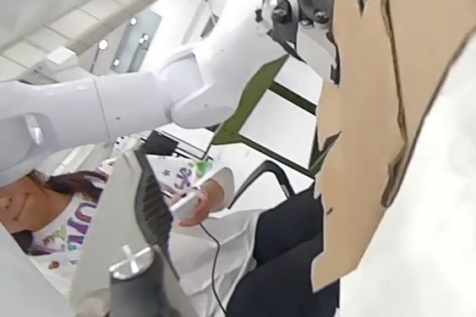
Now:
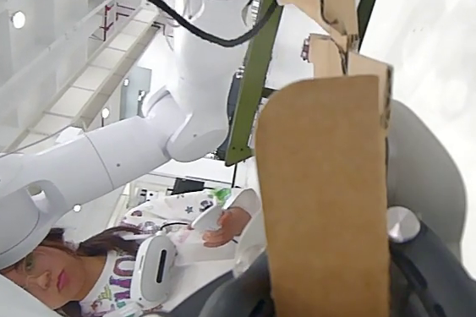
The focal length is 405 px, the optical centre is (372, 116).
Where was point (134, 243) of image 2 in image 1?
[101, 192]
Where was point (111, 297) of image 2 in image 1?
[64, 237]
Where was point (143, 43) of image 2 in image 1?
out of view
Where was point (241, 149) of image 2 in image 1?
[232, 133]
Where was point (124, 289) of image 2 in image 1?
[79, 233]
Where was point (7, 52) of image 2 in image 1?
out of view
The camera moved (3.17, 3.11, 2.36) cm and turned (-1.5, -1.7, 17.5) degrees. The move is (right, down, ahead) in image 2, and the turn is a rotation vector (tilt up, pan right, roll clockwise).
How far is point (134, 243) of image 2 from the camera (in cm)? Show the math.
In image 1: (101, 192)
Lens distortion: too large to triangulate
Depth by eye ≈ 87.1 cm
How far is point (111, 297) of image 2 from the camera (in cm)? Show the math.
In image 1: (64, 237)
Lens distortion: too large to triangulate
Depth by eye ≈ 80.2 cm
